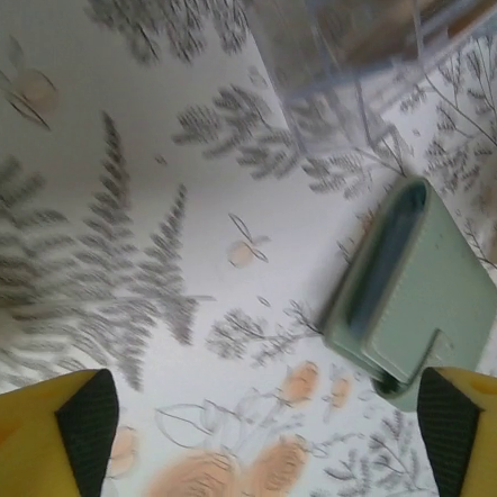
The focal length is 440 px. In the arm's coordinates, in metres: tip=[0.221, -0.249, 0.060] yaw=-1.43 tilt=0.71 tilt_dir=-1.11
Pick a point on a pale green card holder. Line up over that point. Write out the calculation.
Pale green card holder: pixel (433, 297)
Going straight down, the gripper lands at: (166, 315)
Offset right in the image ≈ 0.108 m
Offset up in the image ≈ -0.017 m, after correcting for the viewing angle (in raw pixels, the point is above the landing spot)
Image right, in the arm's axes = (cos(yaw), sin(yaw)) = (cos(-1.43), sin(-1.43)) = (0.140, -0.990)
Image up, in the arm's axes = (-sin(yaw), cos(yaw)) = (0.990, 0.140)
Move = offset right * image right + offset up * image up = 0.108 * (0.140, -0.990) + (-0.017) * (0.990, 0.140) = (-0.002, -0.109) m
Target = tip + move = (0.221, -0.249) + (-0.002, -0.109) = (0.219, -0.358) m
Length of the move = sqrt((-0.002)^2 + (-0.109)^2) = 0.109 m
Lined up to begin with (within 0.02 m)? 0.109 >= 0.02, so no
